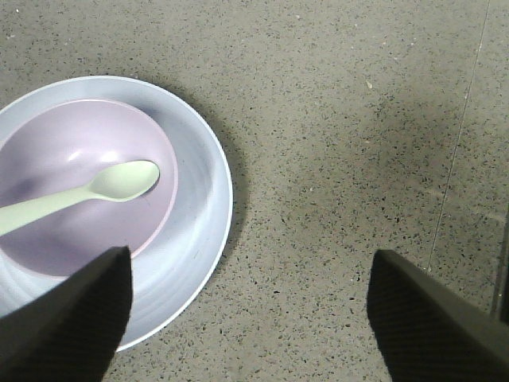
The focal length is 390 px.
The Euclidean distance from the gripper fingertips to the plate at (176, 266) is 20.6 centimetres.
For the fingertips to be even with the bowl at (80, 137), the arm must advance 22.3 centimetres.
Distance from the fingertips to the small pale spoon at (126, 181): 22.6 centimetres.
In the left-right direction, the bowl at (80, 137) is displaced from the claw by 14.4 centimetres to the left.
